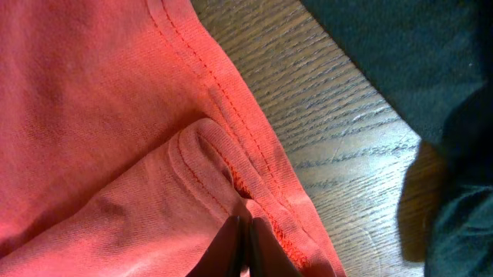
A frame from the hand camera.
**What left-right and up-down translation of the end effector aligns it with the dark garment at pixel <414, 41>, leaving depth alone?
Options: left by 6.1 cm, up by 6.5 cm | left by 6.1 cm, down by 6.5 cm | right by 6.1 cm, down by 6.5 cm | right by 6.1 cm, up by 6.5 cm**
right by 6.1 cm, up by 6.5 cm

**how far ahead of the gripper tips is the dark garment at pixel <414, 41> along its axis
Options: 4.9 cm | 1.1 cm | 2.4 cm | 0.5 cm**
2.4 cm

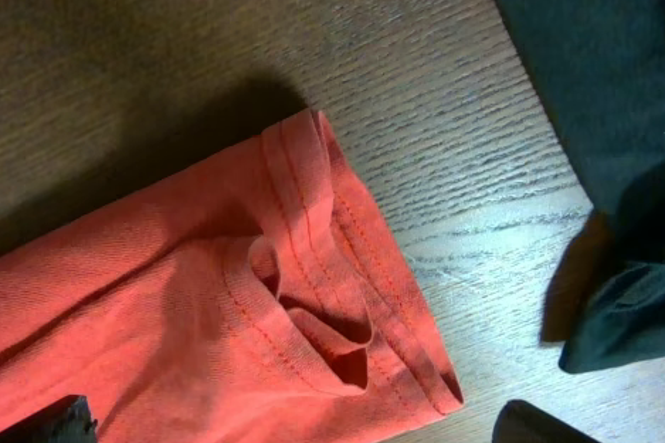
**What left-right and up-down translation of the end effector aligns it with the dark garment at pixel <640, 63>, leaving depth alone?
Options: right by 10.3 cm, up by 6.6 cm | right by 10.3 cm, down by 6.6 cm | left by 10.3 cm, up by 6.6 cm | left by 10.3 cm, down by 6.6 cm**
right by 10.3 cm, up by 6.6 cm

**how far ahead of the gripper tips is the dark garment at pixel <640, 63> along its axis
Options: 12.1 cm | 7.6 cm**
7.6 cm

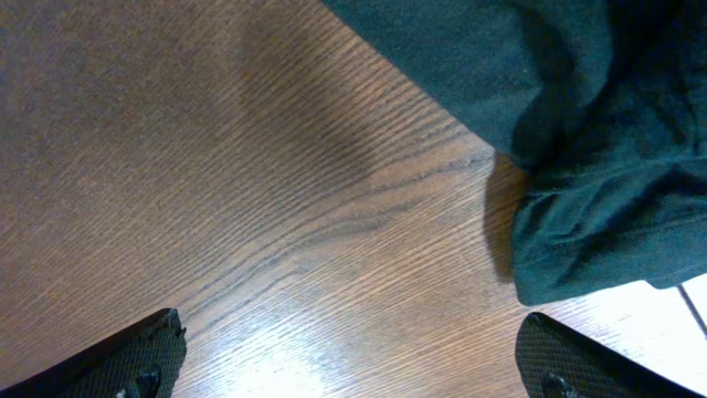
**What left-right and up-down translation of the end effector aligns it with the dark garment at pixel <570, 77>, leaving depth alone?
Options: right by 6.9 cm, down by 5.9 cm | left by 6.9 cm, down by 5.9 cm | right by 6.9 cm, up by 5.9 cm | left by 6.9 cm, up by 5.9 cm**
right by 6.9 cm, up by 5.9 cm

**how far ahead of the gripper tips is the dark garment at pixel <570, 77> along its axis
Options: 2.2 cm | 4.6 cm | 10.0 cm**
4.6 cm

